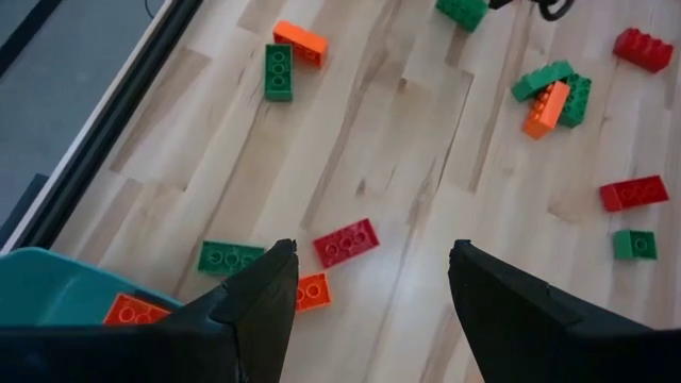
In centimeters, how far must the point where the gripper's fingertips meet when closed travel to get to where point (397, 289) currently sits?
27.8

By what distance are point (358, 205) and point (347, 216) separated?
0.017 metres

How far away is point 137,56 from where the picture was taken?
0.395m

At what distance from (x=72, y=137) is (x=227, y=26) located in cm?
114.6

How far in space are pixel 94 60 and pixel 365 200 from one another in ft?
4.726

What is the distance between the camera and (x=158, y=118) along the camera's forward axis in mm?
396

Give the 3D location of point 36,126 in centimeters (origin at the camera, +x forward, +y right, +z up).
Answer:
(122.9, -110.5, 24.9)

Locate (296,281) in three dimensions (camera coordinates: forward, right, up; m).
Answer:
(0.098, -0.013, -0.024)

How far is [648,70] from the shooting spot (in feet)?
1.536

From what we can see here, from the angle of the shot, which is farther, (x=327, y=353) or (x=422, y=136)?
(x=422, y=136)

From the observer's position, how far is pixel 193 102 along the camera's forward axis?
0.404 m

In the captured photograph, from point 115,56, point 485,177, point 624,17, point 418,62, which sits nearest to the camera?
point 485,177

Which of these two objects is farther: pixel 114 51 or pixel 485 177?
pixel 114 51

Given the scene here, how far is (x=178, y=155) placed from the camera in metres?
0.387

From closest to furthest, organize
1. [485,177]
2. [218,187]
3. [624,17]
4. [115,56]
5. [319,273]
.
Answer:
1. [319,273]
2. [218,187]
3. [485,177]
4. [624,17]
5. [115,56]

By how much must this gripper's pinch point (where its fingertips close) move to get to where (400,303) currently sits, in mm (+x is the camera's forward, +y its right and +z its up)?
(258, 51, -97)

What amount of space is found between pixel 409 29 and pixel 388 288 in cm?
33.3

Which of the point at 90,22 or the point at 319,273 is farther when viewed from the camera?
the point at 90,22

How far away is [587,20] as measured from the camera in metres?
0.481

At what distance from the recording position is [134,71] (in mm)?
391

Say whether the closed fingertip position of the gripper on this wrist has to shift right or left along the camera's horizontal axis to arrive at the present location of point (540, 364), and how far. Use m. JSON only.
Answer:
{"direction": "right", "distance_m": 0.026}

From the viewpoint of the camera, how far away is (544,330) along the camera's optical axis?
62 millimetres

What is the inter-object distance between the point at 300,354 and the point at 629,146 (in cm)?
47.6

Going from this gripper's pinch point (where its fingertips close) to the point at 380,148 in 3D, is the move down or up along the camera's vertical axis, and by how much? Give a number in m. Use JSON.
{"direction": "up", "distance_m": 0.074}

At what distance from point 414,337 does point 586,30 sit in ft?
1.570

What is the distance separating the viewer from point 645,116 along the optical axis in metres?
0.450

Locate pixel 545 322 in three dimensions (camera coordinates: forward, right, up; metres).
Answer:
(0.062, 0.036, -0.023)
